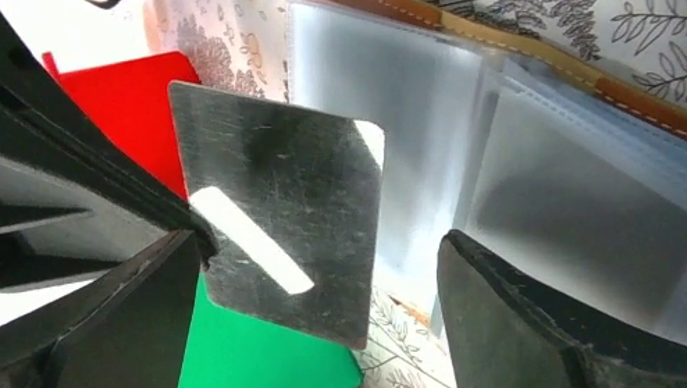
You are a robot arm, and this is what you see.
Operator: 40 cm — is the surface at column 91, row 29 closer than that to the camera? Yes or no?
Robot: no
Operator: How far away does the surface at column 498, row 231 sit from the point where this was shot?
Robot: 14.7 cm
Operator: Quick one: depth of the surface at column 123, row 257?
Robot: 18.3 cm
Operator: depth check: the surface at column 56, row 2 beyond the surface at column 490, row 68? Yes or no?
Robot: yes
